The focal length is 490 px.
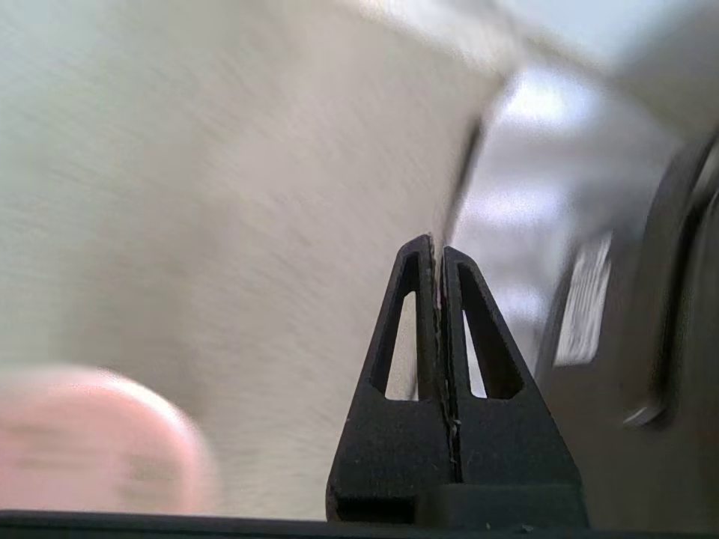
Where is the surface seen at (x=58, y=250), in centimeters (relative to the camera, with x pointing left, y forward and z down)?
(16.6, 27.5, -1.0)

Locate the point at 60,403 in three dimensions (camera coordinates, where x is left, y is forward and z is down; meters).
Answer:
(0.154, 0.256, 0.069)

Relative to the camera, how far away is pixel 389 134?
366mm

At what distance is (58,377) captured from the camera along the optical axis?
0.26 m

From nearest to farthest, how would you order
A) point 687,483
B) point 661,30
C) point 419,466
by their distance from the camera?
point 419,466, point 687,483, point 661,30

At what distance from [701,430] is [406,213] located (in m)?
0.22

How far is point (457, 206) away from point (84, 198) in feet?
0.81

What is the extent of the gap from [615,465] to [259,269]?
0.22 metres

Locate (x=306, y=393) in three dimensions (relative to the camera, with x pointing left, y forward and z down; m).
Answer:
(0.032, 0.298, 0.076)

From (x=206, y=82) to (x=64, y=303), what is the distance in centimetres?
16.6

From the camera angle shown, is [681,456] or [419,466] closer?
[419,466]

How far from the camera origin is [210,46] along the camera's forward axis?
0.34 m

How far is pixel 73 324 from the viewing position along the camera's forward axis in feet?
0.88

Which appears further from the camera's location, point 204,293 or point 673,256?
point 204,293

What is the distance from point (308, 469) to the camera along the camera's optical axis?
287mm

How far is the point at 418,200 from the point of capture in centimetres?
35.8

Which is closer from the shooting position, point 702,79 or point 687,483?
point 687,483

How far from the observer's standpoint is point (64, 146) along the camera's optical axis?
290 mm

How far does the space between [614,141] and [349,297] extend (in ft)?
0.86

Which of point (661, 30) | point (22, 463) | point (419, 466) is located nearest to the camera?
point (419, 466)

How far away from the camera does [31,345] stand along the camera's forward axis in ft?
0.85

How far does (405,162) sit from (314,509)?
0.799 feet

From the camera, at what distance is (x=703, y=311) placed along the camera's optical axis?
19.7cm
